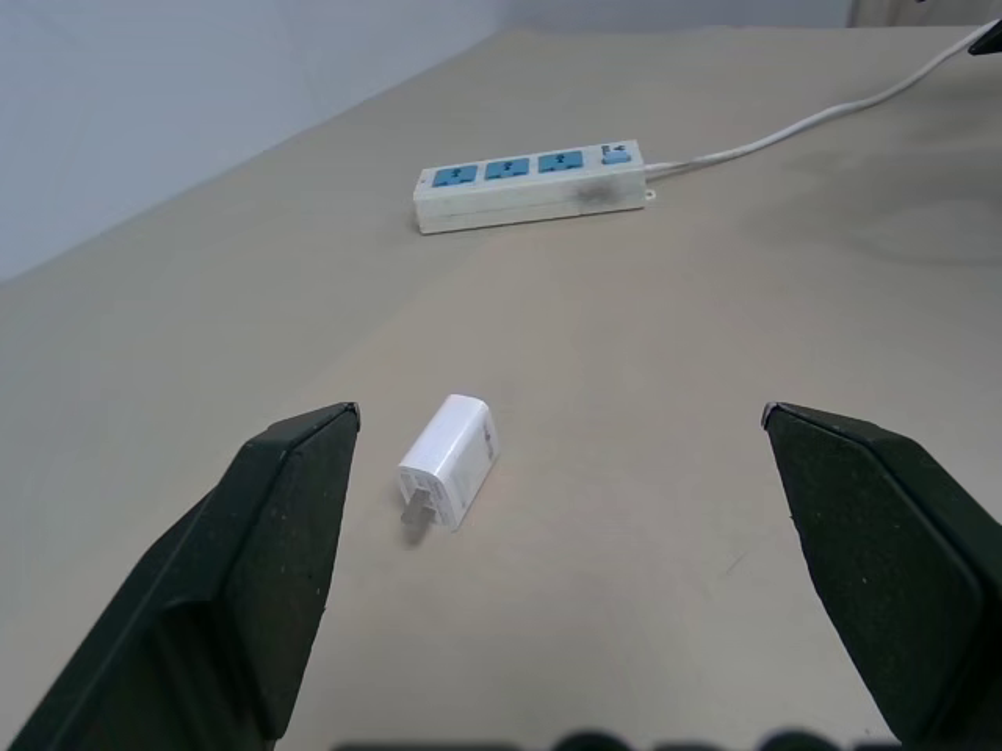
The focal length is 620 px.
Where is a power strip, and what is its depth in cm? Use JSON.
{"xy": [600, 179], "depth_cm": 43.1}
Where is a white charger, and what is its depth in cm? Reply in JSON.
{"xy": [443, 470], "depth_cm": 23.8}
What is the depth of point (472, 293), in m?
0.395
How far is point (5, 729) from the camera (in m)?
0.221
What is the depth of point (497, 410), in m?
0.307
